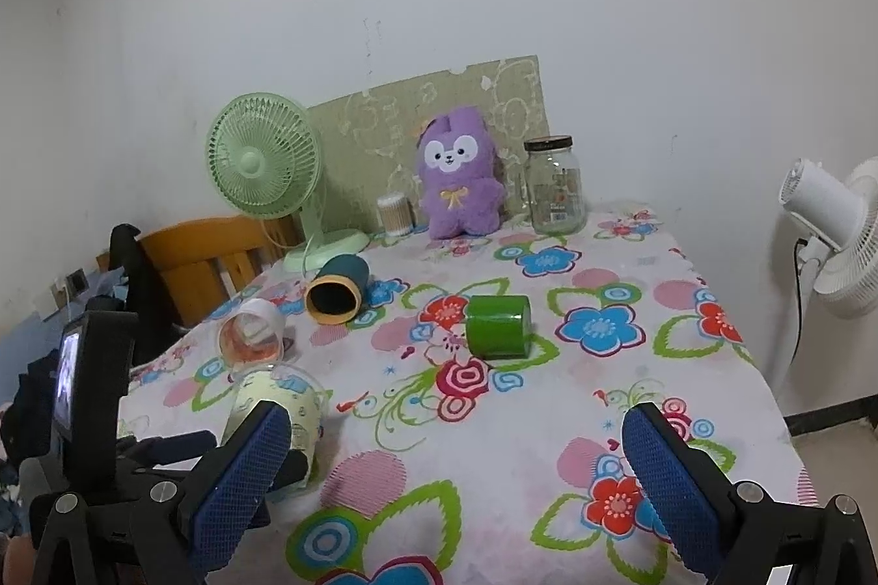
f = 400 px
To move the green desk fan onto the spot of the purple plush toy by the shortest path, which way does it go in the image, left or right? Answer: Right
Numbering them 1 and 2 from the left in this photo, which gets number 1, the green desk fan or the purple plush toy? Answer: The green desk fan
